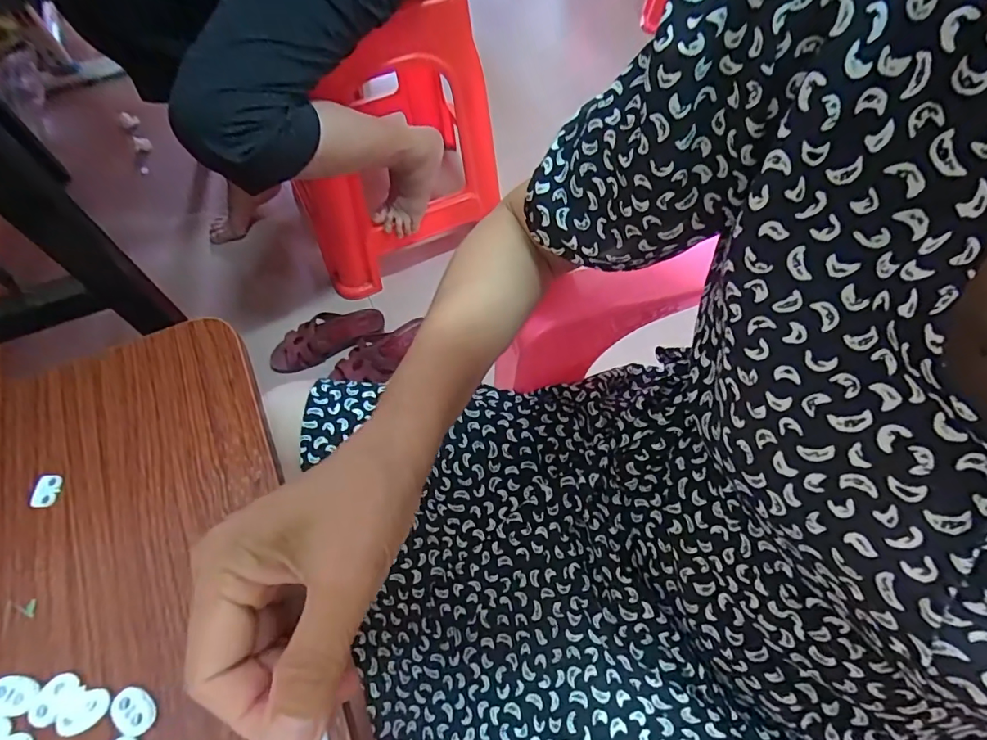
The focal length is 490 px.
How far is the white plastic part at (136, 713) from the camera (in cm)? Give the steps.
Endpoints: (133, 686), (133, 739)
Real size ≈ 2.6 cm
Size in pixels = 739 − 686 = 53 px
Depth = focal length × real size ÷ size in pixels = 490 × 2.6 ÷ 53 = 24.0 cm
